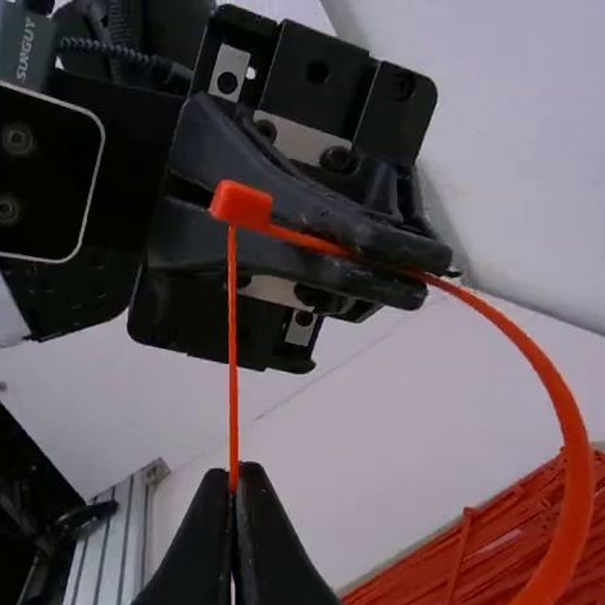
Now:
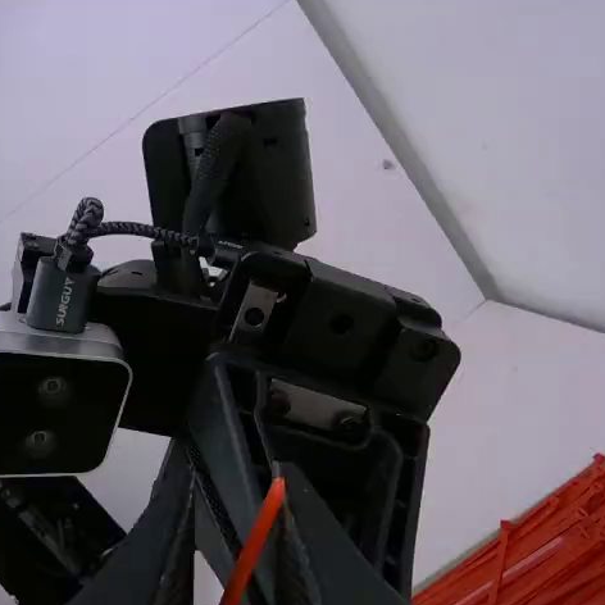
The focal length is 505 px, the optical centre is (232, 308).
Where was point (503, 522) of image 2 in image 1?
[466, 509]
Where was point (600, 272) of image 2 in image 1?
[580, 266]
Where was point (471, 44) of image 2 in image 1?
[477, 16]
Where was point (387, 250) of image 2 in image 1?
hidden
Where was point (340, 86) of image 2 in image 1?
hidden
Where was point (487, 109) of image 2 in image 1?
[486, 89]
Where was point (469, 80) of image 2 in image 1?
[471, 55]
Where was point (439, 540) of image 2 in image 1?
[401, 523]
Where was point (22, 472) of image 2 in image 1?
moved
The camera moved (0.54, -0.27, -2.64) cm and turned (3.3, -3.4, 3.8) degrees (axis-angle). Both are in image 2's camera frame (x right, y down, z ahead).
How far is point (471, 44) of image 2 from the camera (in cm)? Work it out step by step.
Same point in image 1: (477, 16)
Lens distortion: small
Without the rotation = (477, 16) rotated by (-3.3, 3.4, -3.8) degrees = (487, 29)
Disparity in x = 487 − 471 = 16 px
Pixels from centre = 487 − 232 = 255 px
Depth = (focal length × move right − pixels from centre × move ahead) ÷ disparity = (505 × 0.54 − 255 × (-2.64)) ÷ 16 = (272.7 − (-673.2)) ÷ 16 = 945.9 ÷ 16 = 59.1 cm
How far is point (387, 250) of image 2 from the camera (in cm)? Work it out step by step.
Same point in image 1: hidden, so can't triangulate
Estimated depth ≈ 87.3 cm
